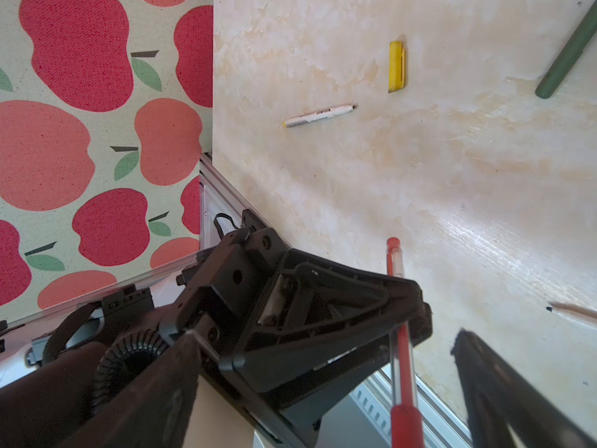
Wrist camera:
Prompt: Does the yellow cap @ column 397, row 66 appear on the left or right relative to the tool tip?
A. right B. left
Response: A

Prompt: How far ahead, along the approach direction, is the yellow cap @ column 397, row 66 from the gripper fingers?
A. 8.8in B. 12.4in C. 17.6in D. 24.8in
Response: A

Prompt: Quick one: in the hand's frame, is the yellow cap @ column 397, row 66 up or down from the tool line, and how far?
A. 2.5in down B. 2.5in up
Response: B

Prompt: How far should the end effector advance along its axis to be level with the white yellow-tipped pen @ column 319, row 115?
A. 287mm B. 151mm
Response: A

